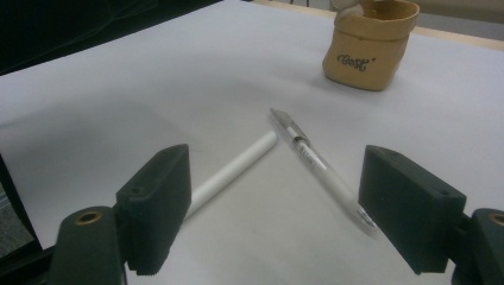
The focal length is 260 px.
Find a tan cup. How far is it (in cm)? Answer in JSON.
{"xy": [364, 55], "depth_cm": 26.1}
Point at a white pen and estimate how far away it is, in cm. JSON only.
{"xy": [336, 187], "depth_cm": 19.2}
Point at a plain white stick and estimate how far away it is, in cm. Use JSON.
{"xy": [249, 157], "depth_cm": 21.3}
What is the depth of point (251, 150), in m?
0.217
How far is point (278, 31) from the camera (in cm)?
43.7
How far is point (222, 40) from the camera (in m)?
0.418
